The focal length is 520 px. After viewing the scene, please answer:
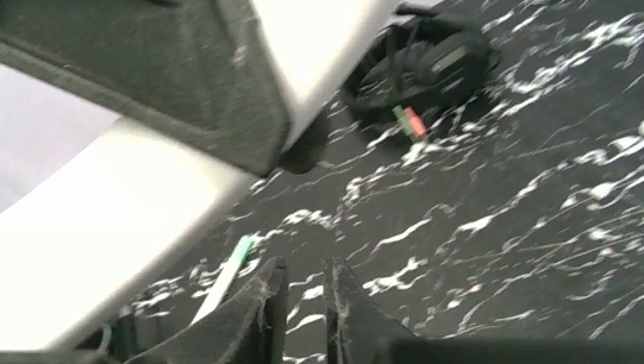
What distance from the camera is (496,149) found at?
52.4cm

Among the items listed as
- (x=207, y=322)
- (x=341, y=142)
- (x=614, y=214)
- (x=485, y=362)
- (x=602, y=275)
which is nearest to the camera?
(x=485, y=362)

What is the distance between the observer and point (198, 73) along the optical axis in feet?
0.314

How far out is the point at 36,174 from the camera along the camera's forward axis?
726 mm

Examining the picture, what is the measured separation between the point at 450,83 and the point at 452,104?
0.032 metres

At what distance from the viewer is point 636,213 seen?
1.365 feet

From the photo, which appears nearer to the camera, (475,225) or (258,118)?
(258,118)

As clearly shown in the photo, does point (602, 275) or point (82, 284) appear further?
point (602, 275)

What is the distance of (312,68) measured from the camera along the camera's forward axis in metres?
0.098

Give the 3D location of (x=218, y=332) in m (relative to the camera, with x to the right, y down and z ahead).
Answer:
(-0.018, 0.026, 0.087)

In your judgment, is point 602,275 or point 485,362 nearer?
point 485,362

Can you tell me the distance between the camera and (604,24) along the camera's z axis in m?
0.598

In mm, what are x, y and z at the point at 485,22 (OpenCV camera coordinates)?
(217, -213, 692)

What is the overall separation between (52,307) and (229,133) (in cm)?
4.7

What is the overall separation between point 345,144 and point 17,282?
1.756 feet

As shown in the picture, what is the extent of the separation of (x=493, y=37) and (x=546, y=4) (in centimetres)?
8.4

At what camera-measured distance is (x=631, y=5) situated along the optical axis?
60.4cm

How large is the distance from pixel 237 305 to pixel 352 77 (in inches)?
23.32

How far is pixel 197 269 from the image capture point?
566 mm

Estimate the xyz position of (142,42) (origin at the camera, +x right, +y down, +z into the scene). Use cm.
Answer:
(-3.3, -2.6, 9.7)

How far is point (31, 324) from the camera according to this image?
95 millimetres

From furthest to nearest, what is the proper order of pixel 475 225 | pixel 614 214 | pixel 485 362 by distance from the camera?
pixel 475 225
pixel 614 214
pixel 485 362

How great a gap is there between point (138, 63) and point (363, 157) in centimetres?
50.1
